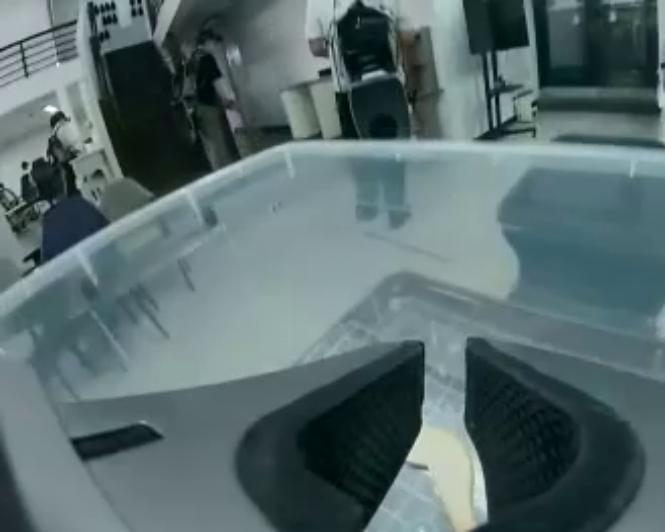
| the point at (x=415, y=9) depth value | 2.03 m |
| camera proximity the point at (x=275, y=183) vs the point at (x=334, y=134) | the point at (x=275, y=183) |
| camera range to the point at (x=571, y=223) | 0.17 m |
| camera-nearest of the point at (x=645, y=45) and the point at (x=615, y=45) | the point at (x=645, y=45) |
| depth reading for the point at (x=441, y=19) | 1.97 m |
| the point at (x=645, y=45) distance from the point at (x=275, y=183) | 4.67 m |
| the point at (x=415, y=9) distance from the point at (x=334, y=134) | 1.72 m |
